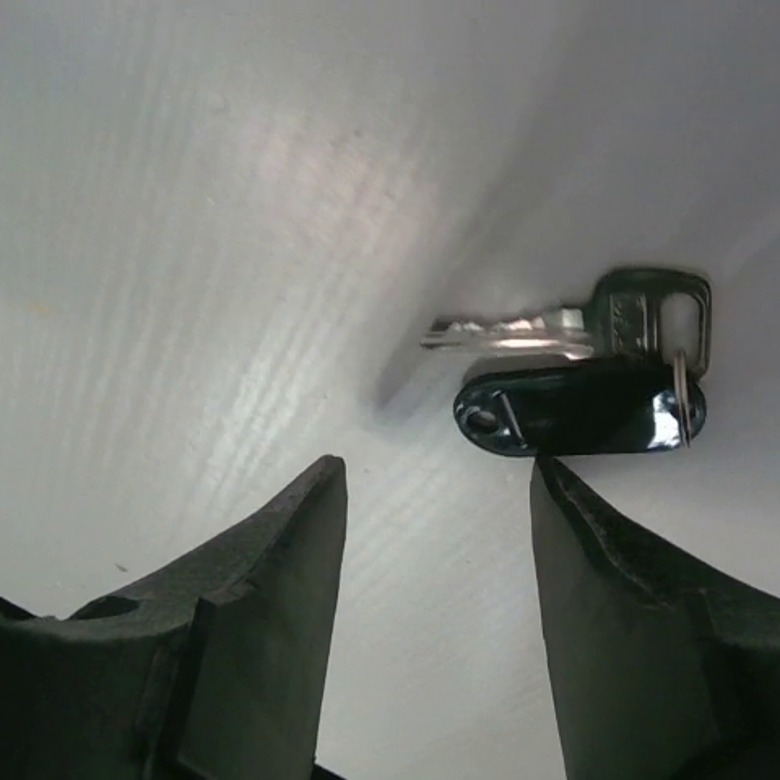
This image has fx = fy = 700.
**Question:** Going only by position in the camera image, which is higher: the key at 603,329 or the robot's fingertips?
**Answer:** the key at 603,329

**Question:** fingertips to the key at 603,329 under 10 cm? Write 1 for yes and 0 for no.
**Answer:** 1

